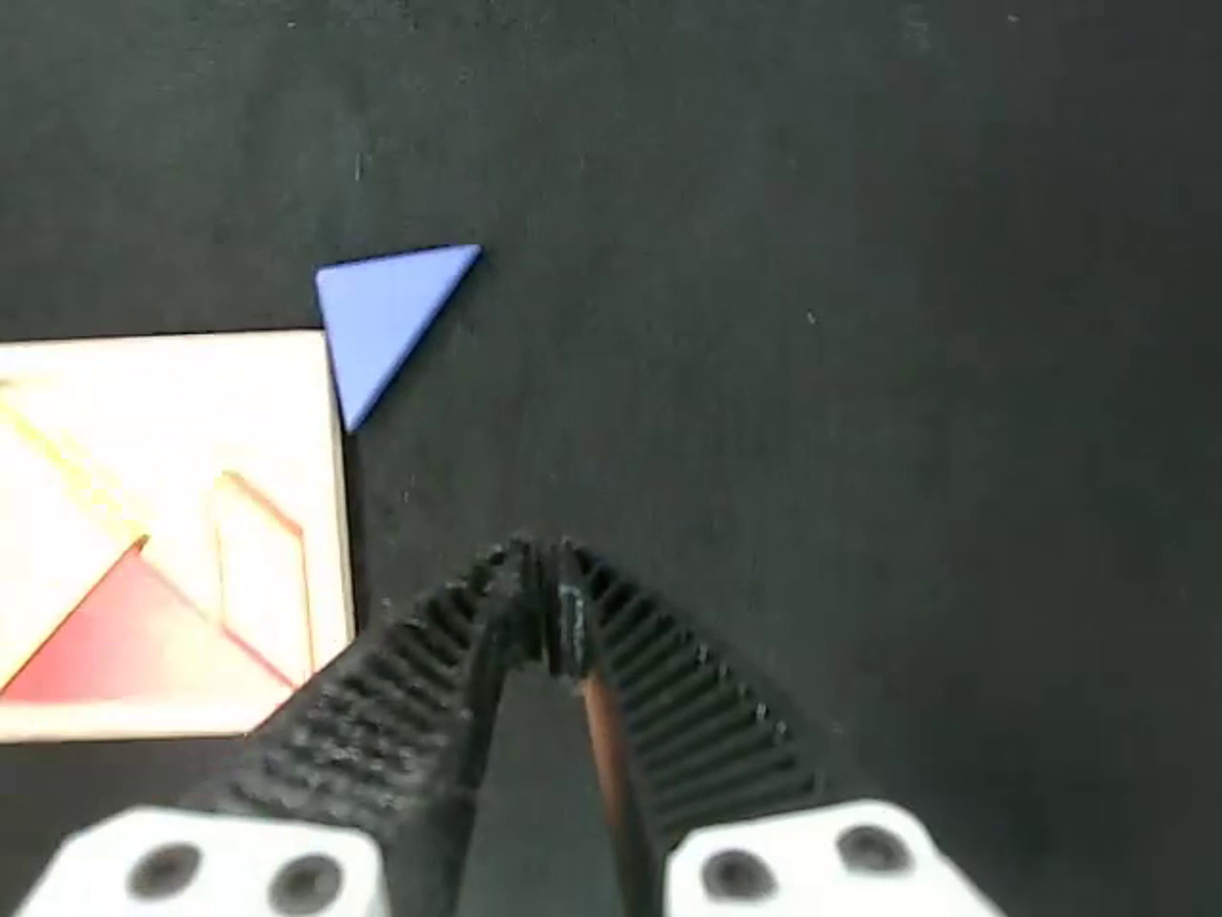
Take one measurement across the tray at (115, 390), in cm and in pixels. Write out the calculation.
Real size ≈ 12.5 cm
Edge pixels: (166, 337), (179, 736)
Size in the image = √((179 - 166)² + (736 - 337)²) = 399 px
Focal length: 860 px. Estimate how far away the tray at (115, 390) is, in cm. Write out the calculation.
Distance from the camera = focal length · real size / size in the image = 860 · 12.5 / 399 = 26.9 cm
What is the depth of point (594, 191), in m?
0.258
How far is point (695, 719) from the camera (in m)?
0.095
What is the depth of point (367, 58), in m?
0.257
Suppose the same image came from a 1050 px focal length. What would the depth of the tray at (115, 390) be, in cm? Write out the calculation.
Distance from the camera = focal length · real size / size in the image = 1050 · 12.5 / 399 = 32.9 cm
